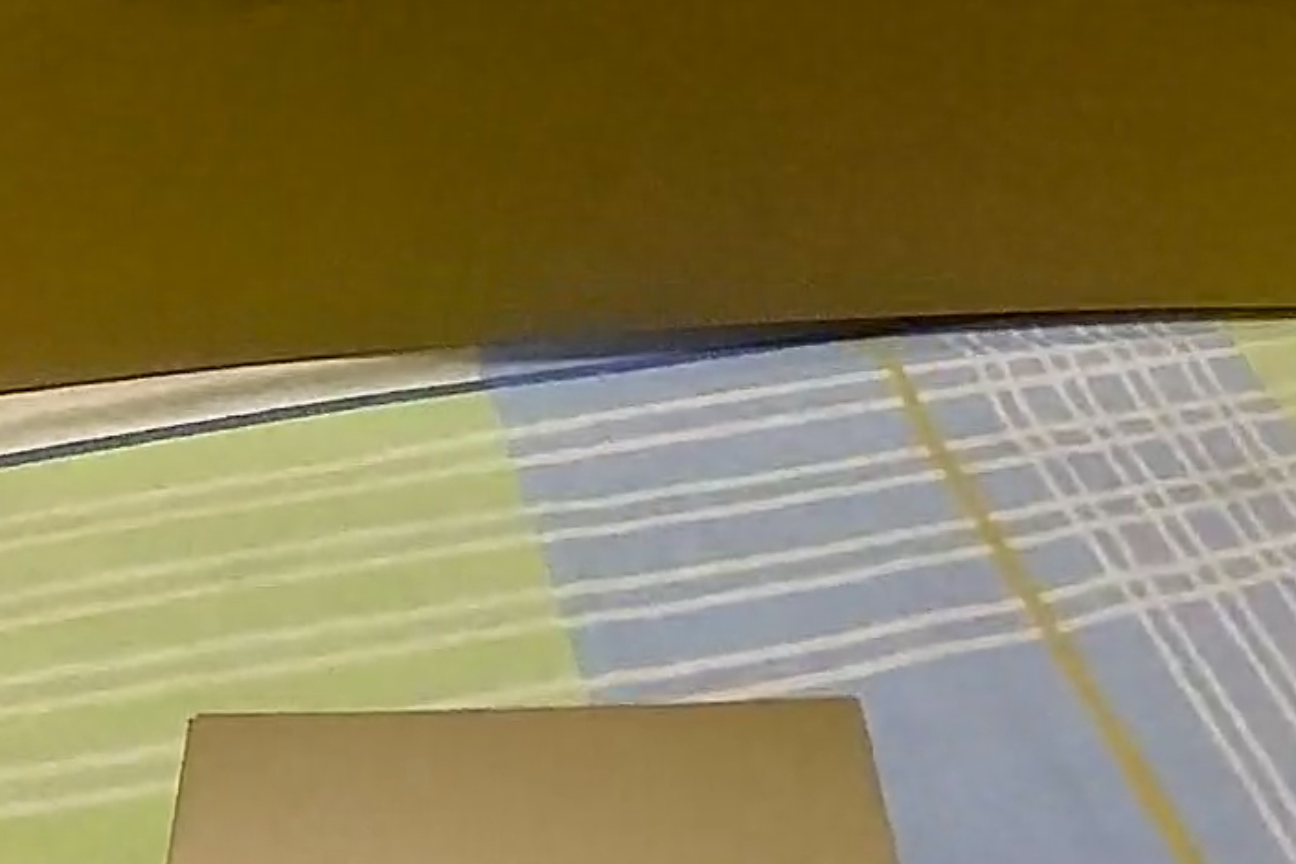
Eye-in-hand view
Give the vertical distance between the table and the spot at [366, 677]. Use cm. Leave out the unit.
0.0
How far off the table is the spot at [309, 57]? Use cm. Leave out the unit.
6.0
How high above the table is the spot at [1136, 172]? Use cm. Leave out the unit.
3.4
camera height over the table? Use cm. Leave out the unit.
15.0
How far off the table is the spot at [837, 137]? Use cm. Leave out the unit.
4.1
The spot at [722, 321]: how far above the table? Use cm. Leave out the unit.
0.0
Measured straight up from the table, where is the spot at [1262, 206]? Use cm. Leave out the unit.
2.8
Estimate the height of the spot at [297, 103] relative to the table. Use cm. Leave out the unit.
5.2
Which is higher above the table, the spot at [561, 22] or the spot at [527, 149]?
spot at [561, 22]
